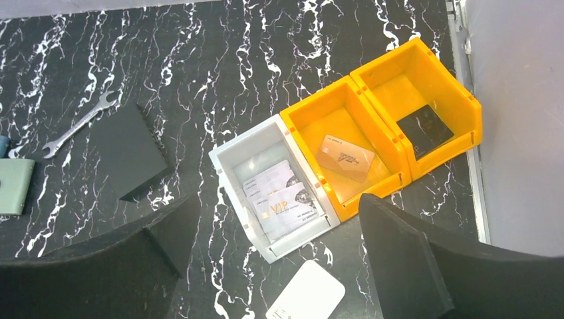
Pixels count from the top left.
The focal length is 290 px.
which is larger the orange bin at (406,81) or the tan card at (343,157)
orange bin
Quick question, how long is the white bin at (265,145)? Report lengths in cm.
18.2
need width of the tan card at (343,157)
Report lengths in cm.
5.3
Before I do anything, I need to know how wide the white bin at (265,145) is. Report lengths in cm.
11.9
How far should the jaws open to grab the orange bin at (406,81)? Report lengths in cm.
11.9
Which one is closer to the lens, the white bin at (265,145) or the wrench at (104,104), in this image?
white bin
